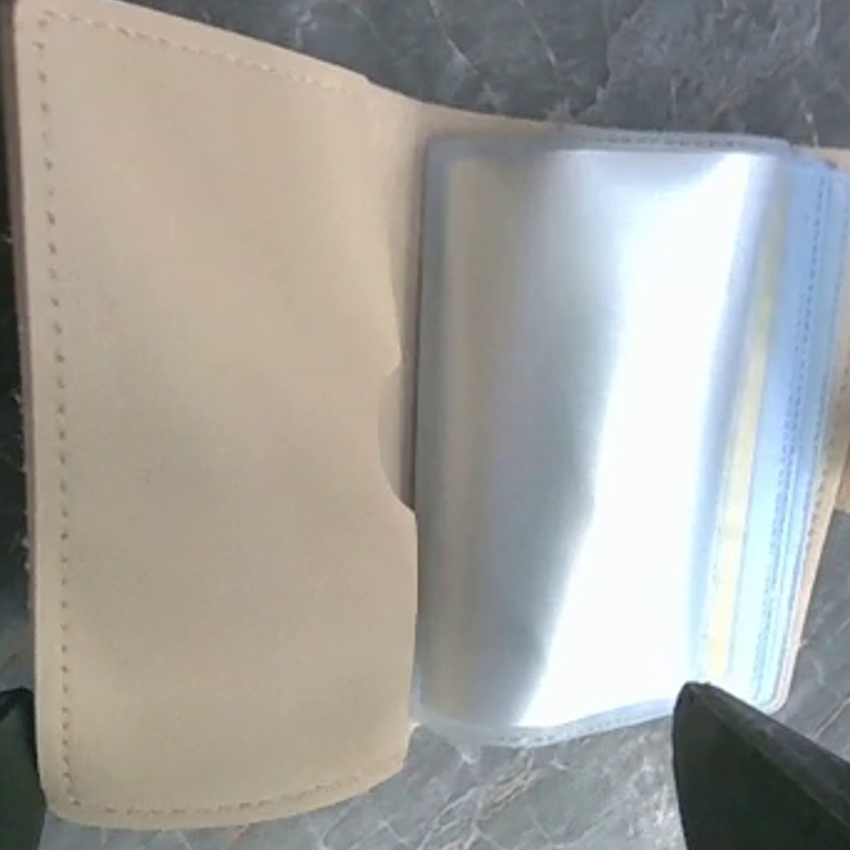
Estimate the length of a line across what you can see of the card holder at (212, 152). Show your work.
Real span ≈ 10.3 cm
Edge pixels: (100, 824), (286, 53)
Span in pixels = sqrt((286 - 100)^2 + (824 - 53)^2) = 793 px
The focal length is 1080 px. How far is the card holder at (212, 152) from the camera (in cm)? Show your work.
Depth = focal length * real span / span in pixels = 1080 * 10.3 / 793 = 14.0 cm
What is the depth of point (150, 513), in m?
0.14
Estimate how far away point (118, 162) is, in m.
0.12
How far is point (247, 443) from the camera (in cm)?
14.1
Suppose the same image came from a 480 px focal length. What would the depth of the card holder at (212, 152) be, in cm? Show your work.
Depth = focal length * real span / span in pixels = 480 * 10.3 / 793 = 6.2 cm
